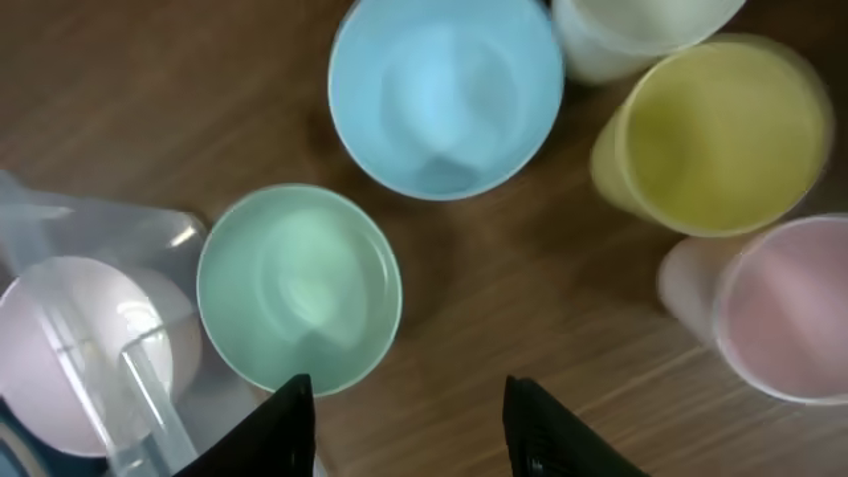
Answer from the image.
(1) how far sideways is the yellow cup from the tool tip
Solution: right 15.1 cm
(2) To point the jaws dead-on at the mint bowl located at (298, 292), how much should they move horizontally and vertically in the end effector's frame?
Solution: left 8.0 cm / down 7.8 cm
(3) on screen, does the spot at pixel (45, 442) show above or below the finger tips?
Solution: below
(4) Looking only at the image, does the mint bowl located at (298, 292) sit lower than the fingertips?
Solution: no
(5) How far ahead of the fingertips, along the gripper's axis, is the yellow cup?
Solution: about 14.8 cm
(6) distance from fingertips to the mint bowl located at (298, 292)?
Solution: about 20.2 cm
